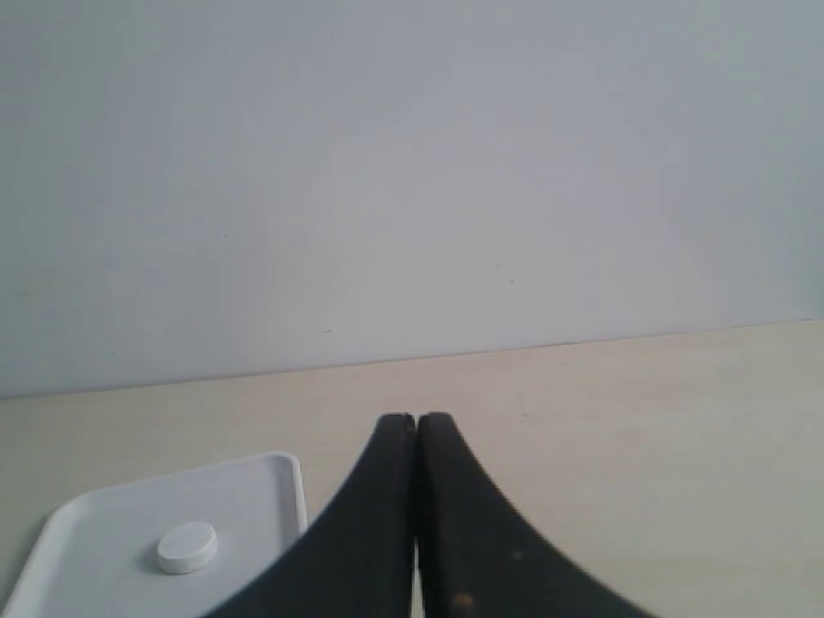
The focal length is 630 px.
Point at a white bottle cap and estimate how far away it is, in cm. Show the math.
Location: (187, 547)
Edges: (157, 547), (216, 547)
Apparent size = 216 - 157 = 59 px
True size ~ 4.1 cm
Depth = focal length * true size / apparent size = 630 * 4.1 / 59 = 43.8 cm
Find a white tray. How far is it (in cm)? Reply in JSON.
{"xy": [93, 567], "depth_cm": 45.5}
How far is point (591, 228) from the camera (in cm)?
68.6
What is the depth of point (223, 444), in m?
0.599
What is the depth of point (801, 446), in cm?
52.1
